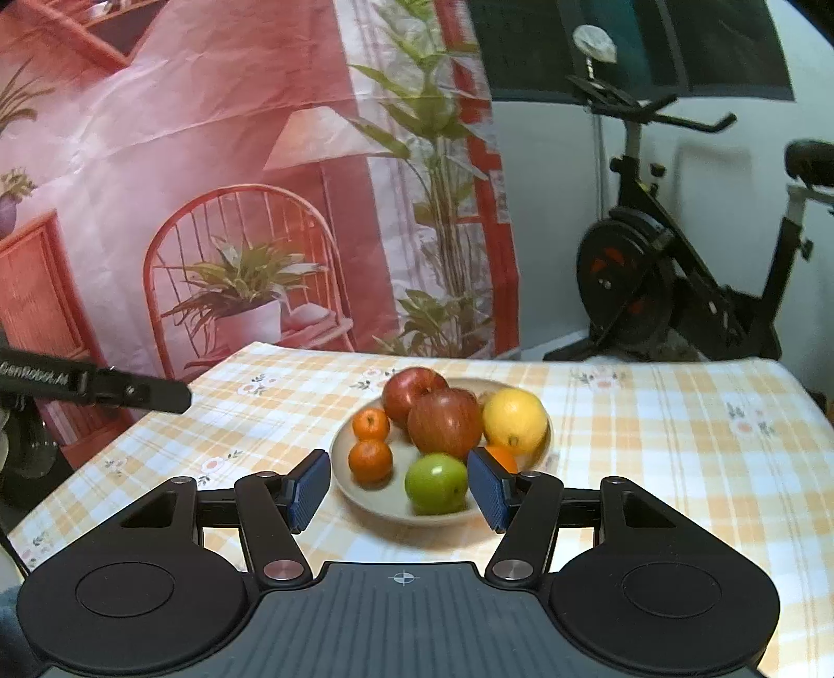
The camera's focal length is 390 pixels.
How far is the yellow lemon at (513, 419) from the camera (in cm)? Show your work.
True size ~ 5.6 cm
Edge pixels: (483, 406), (545, 434)
Size in the image = sqrt((545 - 483)**2 + (434 - 406)**2) = 68 px
Depth = focal length * true size / size in the image = 390 * 5.6 / 68 = 32.1 cm
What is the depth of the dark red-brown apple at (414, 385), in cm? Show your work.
True size ~ 6.0 cm
Edge pixels: (386, 413), (432, 370)
Size in the image = sqrt((432 - 386)**2 + (413 - 370)**2) = 63 px
Depth = focal length * true size / size in the image = 390 * 6.0 / 63 = 37.1 cm
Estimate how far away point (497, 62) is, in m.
1.209
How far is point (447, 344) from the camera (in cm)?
101.2
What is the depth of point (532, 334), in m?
1.527
